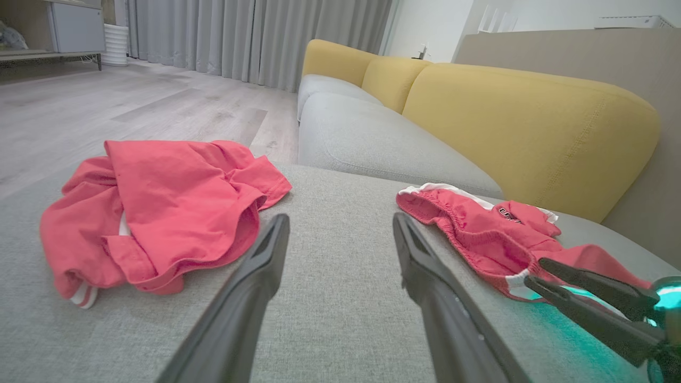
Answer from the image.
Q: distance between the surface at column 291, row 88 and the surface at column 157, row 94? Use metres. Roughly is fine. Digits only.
1.9
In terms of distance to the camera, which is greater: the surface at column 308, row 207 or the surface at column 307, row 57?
surface at column 307, row 57
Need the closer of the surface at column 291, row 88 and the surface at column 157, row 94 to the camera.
surface at column 157, row 94
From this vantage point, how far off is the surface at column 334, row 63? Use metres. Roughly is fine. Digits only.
2.6
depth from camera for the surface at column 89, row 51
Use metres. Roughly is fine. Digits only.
2.0
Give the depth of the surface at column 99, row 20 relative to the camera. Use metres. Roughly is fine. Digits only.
2.0
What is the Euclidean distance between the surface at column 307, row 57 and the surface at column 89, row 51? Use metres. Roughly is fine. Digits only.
1.8
